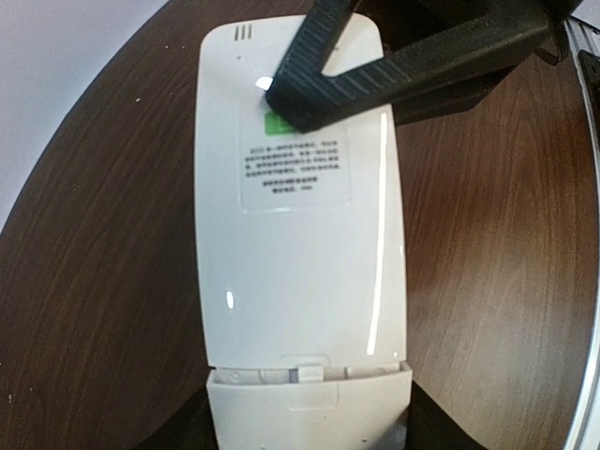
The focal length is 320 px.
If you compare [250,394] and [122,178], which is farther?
[122,178]

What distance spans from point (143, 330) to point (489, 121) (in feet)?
1.22

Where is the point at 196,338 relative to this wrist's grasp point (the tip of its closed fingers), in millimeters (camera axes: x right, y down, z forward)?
(-88, 28, 134)

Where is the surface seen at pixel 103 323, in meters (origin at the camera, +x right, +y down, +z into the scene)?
(-0.189, 0.083, 0.243)

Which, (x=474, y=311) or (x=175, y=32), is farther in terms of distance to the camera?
(x=175, y=32)

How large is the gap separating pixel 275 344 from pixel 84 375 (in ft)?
0.90

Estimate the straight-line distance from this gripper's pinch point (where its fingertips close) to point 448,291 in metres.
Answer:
0.16

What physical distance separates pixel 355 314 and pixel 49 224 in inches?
15.78

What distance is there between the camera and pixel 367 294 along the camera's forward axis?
0.07 m

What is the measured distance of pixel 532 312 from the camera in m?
0.20

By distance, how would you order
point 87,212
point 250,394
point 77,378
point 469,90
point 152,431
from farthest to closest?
point 87,212 > point 77,378 > point 152,431 > point 469,90 > point 250,394

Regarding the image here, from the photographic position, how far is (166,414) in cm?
20.7

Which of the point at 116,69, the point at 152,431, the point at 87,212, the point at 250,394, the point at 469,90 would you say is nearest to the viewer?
the point at 250,394

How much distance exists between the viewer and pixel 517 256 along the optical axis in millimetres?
212

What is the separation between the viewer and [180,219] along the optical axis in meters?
0.27

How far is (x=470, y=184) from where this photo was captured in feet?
0.79

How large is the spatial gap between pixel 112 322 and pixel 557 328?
14.85 inches

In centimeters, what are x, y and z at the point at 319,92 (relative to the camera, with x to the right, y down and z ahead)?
(0.3, -3.4, 7.0)

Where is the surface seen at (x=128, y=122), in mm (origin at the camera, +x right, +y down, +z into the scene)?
(-222, -139, 332)

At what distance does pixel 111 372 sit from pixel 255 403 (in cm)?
23.6

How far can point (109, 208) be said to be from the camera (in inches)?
11.33

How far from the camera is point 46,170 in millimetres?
339

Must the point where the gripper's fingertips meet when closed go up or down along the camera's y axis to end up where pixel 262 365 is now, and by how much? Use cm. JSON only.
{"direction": "up", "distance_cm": 2.0}

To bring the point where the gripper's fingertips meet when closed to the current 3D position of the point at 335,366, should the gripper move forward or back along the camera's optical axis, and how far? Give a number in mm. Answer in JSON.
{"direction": "back", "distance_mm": 19}

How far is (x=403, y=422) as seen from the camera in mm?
73

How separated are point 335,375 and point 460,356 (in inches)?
6.54

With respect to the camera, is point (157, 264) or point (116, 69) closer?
point (157, 264)
